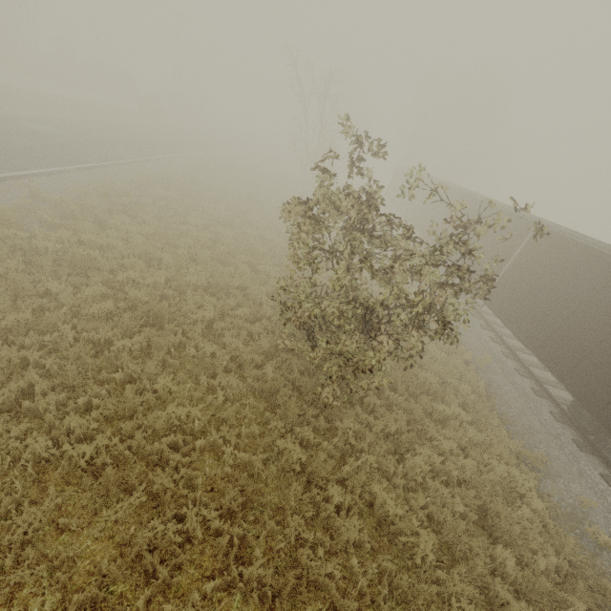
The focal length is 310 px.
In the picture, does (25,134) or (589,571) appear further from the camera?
(25,134)

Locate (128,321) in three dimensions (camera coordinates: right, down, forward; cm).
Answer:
(-415, 37, 716)

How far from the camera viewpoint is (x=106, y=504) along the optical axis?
15.0 ft

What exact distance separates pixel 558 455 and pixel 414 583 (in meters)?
6.20

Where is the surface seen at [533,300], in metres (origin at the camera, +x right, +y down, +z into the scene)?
(8.32, -0.19, 11.16)

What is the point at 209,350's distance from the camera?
7.52 metres

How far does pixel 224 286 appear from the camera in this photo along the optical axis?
33.3 ft

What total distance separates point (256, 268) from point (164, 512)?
30.2 feet

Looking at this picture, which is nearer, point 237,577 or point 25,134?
point 237,577

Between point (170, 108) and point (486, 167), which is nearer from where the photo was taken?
point (170, 108)

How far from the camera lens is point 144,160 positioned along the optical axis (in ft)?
64.6

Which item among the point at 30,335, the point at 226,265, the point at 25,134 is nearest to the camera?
the point at 30,335

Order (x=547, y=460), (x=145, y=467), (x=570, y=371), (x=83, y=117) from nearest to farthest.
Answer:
1. (x=145, y=467)
2. (x=547, y=460)
3. (x=570, y=371)
4. (x=83, y=117)

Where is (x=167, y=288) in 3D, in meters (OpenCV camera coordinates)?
(-4.03, -0.49, 8.91)

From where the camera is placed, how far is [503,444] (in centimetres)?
838

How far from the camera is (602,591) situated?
18.7 ft

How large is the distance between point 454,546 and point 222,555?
422cm

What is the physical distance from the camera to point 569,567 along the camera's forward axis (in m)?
6.03
